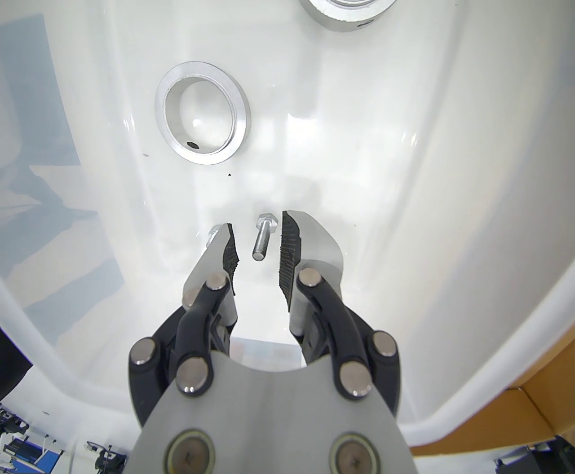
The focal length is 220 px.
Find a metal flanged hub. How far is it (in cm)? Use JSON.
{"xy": [170, 91], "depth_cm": 11.1}
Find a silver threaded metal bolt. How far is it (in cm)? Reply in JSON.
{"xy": [266, 224], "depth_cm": 14.8}
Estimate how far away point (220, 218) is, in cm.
15.7
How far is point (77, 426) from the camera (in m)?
2.576
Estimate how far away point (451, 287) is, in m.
0.163
